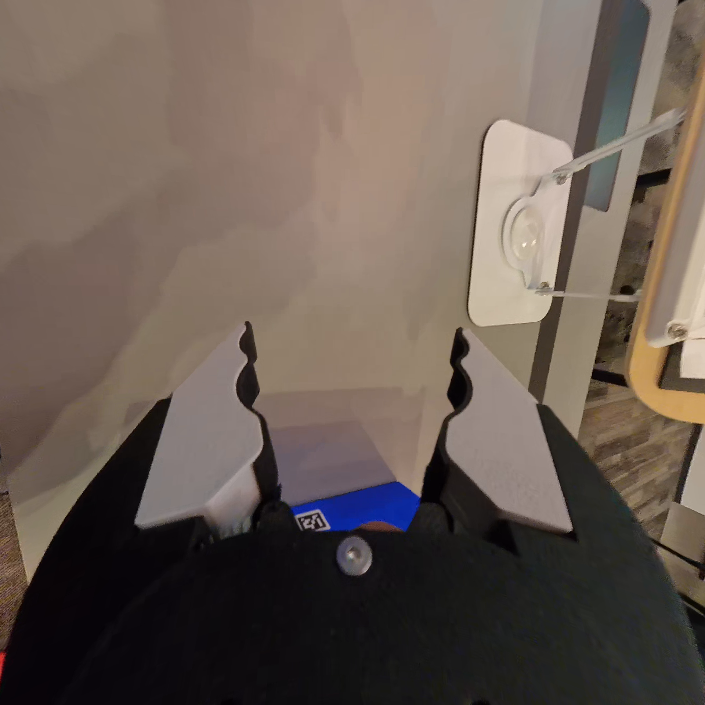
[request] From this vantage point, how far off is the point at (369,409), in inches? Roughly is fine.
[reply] 13 in.
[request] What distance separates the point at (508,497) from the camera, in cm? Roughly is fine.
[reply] 6 cm.
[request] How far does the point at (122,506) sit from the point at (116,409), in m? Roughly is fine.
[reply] 0.21 m.
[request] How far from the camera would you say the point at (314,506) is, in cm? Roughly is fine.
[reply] 31 cm.
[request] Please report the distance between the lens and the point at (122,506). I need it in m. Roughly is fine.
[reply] 0.06 m.
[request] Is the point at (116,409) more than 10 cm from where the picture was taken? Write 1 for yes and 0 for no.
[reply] 1
